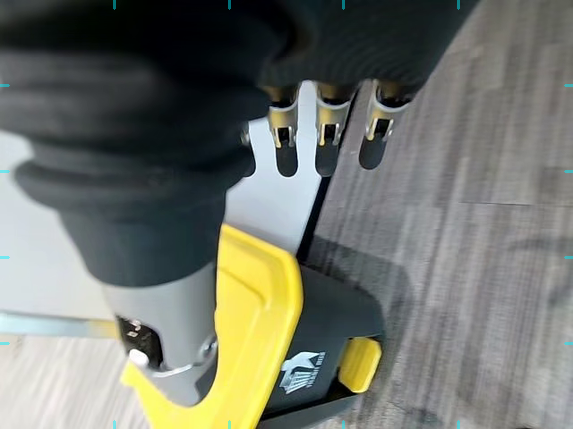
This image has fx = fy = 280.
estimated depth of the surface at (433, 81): 721 millimetres
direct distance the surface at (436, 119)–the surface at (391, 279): 401 millimetres
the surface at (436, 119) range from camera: 685 millimetres
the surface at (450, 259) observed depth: 577 millimetres
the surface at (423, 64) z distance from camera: 62 millimetres
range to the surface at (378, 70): 61 millimetres
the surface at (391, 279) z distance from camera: 634 millimetres
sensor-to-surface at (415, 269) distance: 610 millimetres
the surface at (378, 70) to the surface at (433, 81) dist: 833 millimetres
